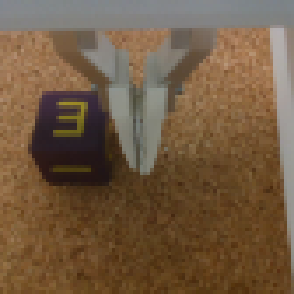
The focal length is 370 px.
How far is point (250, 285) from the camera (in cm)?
16.7
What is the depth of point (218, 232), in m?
0.180
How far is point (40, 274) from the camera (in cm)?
17.1
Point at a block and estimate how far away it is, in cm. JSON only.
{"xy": [68, 145], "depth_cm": 16.9}
